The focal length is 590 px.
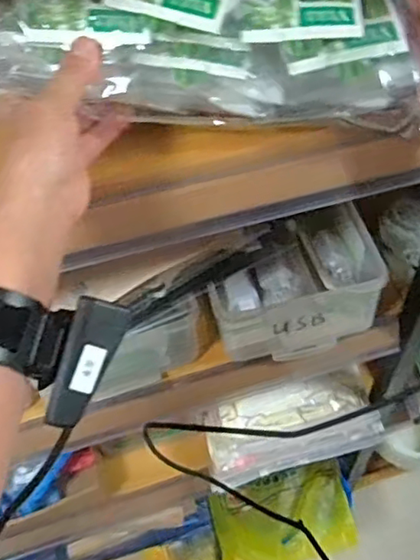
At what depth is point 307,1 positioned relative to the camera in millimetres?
372

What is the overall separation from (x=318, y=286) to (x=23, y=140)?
41.6cm

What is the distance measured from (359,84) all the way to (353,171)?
90mm

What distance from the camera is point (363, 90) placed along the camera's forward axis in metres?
0.376

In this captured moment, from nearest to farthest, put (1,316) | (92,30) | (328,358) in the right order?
(1,316)
(92,30)
(328,358)

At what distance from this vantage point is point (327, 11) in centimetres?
36.5

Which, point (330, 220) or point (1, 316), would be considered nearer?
point (1, 316)

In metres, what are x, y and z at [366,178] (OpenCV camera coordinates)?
(0.124, -0.080, 0.455)

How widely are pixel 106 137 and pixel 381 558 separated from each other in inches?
63.54

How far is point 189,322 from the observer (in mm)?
648

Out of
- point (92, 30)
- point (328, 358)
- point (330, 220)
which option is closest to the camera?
point (92, 30)

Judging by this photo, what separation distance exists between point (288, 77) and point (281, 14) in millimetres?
40

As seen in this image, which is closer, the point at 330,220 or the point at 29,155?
the point at 29,155

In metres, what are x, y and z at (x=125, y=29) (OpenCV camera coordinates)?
(-0.054, -0.161, 0.373)

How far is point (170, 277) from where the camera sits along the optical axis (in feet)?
1.933

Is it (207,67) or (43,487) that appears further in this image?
(43,487)

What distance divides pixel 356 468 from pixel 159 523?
431 millimetres

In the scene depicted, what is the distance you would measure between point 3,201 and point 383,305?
0.571 m

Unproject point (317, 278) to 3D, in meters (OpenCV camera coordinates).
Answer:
(0.124, -0.002, 0.675)

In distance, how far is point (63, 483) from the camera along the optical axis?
0.987 meters

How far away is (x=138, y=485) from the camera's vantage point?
0.960 meters

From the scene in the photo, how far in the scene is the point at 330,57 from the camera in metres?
0.365

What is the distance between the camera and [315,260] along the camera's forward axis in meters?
0.692
